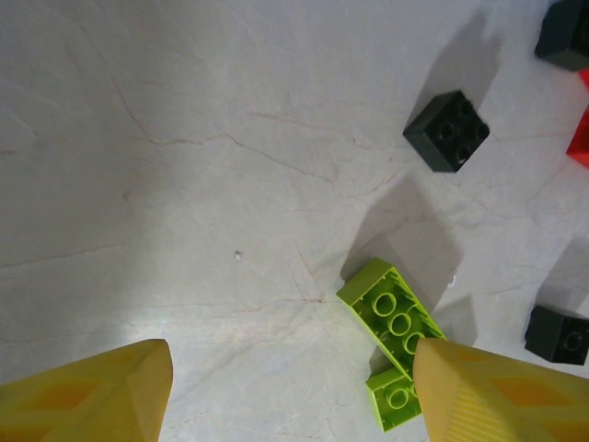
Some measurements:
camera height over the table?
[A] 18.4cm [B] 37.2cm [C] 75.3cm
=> [A] 18.4cm
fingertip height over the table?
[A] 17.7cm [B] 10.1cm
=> [B] 10.1cm
